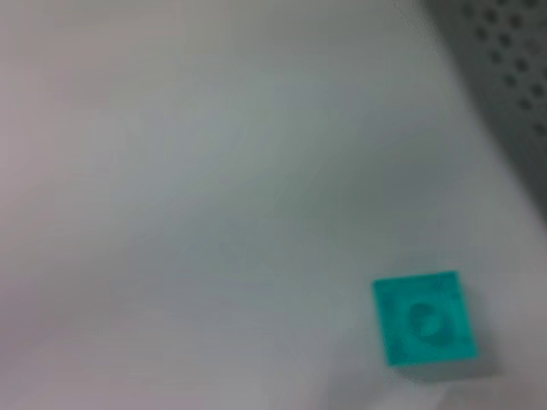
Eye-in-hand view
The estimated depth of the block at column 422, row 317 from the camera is 0.200 meters.
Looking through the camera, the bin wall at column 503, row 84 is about 0.183 meters away.
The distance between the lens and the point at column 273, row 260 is 0.214 meters.
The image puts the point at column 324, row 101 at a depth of 0.233 meters.
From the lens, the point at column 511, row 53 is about 0.171 meters away.
